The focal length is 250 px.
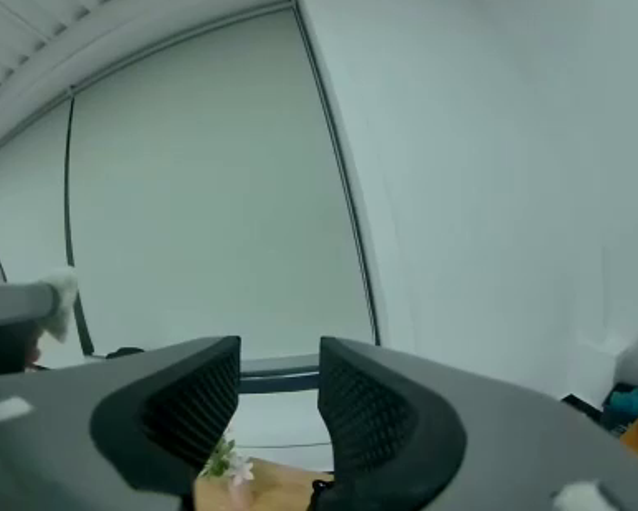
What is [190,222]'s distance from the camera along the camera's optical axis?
3.687ft

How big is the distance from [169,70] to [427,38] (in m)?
1.457

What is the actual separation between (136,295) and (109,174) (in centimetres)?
74.8

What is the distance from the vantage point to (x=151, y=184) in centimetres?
111.6

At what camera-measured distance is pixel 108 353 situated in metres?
1.168

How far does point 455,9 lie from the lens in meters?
0.862

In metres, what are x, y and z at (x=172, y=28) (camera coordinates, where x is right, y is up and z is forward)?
(-0.879, 1.407, 0.999)

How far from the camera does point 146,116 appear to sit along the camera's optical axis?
1098 mm

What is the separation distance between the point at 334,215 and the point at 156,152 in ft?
3.378

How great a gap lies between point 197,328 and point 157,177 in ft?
2.706

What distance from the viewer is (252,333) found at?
3.755 feet

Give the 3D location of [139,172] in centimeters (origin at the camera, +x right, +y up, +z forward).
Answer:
(-99.2, 44.0, 111.4)

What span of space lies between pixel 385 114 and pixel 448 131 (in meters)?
0.267

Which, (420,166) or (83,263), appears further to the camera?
(83,263)

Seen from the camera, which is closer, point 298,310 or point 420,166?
point 420,166

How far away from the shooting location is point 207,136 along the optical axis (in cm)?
110.3

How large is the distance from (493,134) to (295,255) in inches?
39.82

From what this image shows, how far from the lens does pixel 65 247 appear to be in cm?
114.1

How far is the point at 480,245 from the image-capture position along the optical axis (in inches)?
35.93

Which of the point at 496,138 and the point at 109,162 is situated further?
the point at 109,162

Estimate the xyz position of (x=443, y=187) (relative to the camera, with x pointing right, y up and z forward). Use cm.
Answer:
(48.6, 24.6, 90.7)
